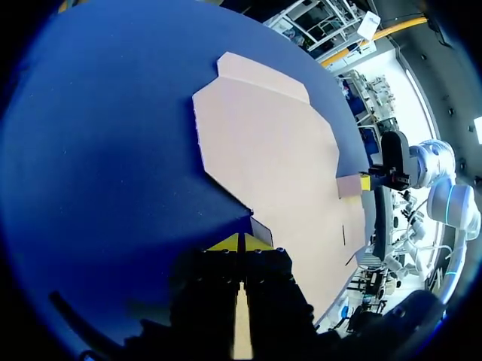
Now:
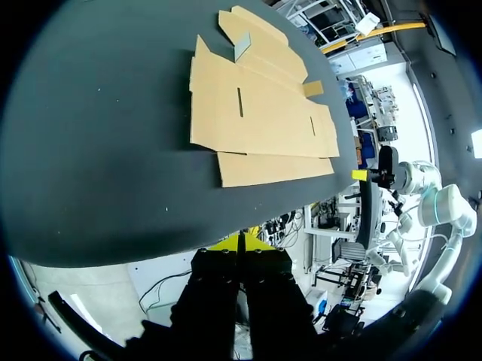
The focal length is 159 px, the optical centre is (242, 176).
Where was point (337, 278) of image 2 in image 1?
[355, 285]
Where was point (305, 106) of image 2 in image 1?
[338, 218]
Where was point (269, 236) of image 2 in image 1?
hidden
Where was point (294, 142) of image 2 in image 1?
[324, 285]
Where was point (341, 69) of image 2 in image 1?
[333, 67]
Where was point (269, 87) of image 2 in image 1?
[304, 249]
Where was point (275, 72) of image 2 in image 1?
[309, 205]
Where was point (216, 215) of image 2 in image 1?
out of view
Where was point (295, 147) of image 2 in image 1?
[325, 288]
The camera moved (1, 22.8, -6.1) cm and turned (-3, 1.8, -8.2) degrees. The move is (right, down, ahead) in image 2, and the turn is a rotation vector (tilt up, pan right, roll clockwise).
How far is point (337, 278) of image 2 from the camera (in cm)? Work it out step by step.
Match in image 1: (355, 285)
Lens distortion: too large to triangulate
Depth ≈ 190.4 cm
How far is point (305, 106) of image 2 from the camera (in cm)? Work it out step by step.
Match in image 1: (338, 218)
Lens distortion: too large to triangulate
Depth ≈ 29.3 cm
